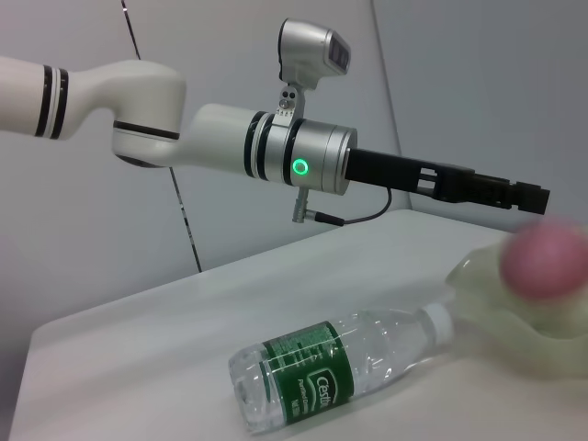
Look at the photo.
1. How much does the bottle at (290, 377) measure along its longest side?
A) 8.8 centimeters
B) 17.9 centimeters
B
2. Looking at the picture, what's the actual width of the bottle at (290, 377)?
A) 3.7 centimeters
B) 5.8 centimeters
B
